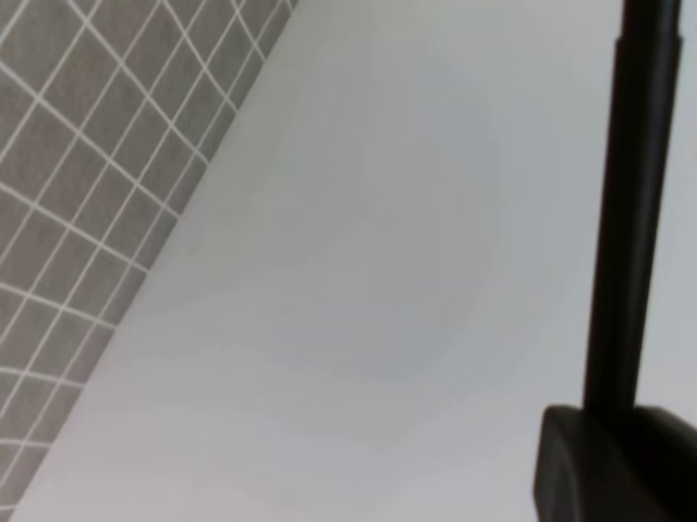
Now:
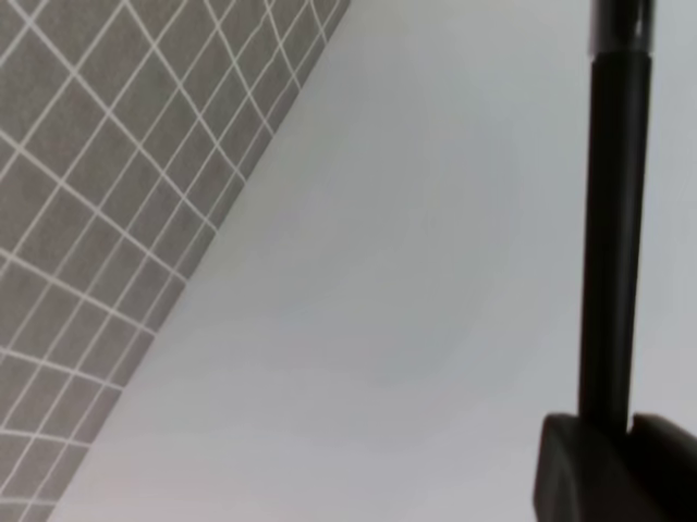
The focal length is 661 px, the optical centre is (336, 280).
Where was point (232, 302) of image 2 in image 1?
[229, 166]
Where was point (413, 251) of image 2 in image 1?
[422, 109]
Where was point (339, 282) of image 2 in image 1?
[342, 143]
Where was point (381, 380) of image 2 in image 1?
[386, 244]
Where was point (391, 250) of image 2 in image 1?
[399, 108]
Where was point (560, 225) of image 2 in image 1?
[583, 79]
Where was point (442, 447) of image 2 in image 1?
[448, 312]
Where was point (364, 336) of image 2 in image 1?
[368, 200]
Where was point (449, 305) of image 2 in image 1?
[459, 166]
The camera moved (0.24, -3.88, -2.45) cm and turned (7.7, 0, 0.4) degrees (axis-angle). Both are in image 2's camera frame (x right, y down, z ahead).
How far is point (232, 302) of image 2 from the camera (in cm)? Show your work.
In image 1: (229, 166)
Lens distortion: small
Without the rotation = (229, 166) rotated by (-7.7, 0, -0.4) degrees = (230, 257)
Shift in y = 257 - 302 = -45 px
Pixels from centre = 257 - 280 = -23 px
Depth = (focal length * move down - pixels from centre * move ahead) / shift = (661 * (-3.88) - (-23) * (-2.45)) / (-45) = (-2564.68 - 56.35) / (-45) = -2621.03 / (-45) = 58.2 cm
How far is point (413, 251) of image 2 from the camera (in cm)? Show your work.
In image 1: (422, 109)
Lens distortion: small
Without the rotation = (422, 109) rotated by (-7.7, 0, -0.4) degrees = (419, 201)
Shift in y = 201 - 251 = -50 px
Pixels from centre = 201 - 280 = -79 px
Depth = (focal length * move down - pixels from centre * move ahead) / shift = (661 * (-3.88) - (-79) * (-2.45)) / (-50) = (-2564.68 - 193.55) / (-50) = -2758.23 / (-50) = 55.2 cm
